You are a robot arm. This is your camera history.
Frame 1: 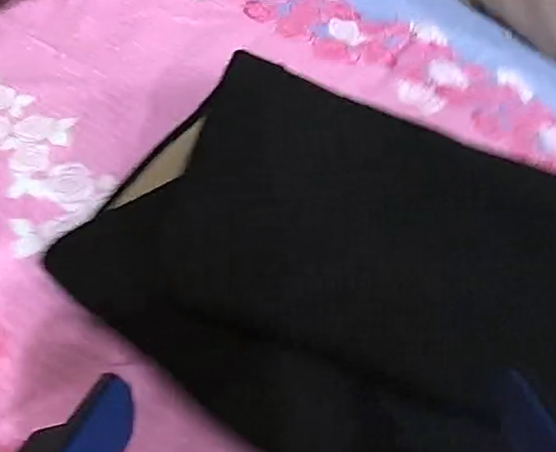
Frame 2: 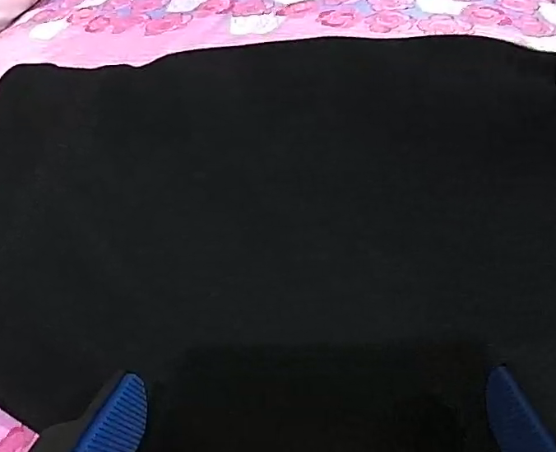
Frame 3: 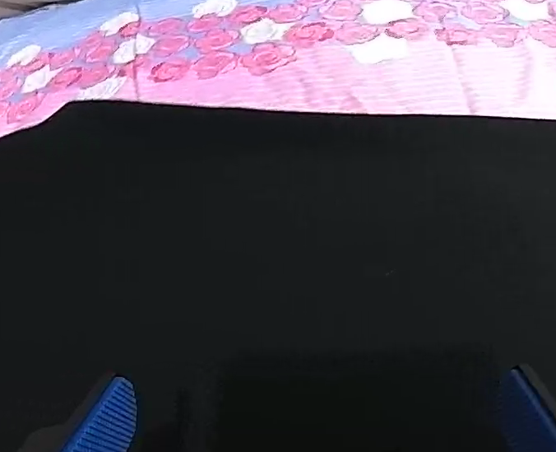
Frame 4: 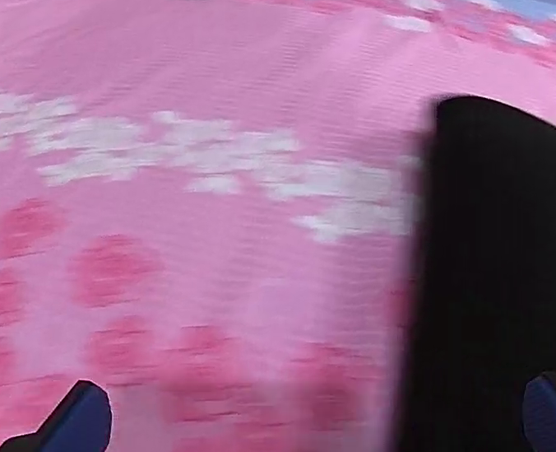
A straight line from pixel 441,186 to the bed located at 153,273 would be 5.7 in long.
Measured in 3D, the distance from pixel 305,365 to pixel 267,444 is 1.4 in.
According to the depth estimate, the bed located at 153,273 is 8.8 in from the camera.
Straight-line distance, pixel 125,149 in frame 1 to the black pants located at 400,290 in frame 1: 6.0 in.
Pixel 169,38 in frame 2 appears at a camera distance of 13.0 in.
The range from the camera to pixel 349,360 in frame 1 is 7.6 in.
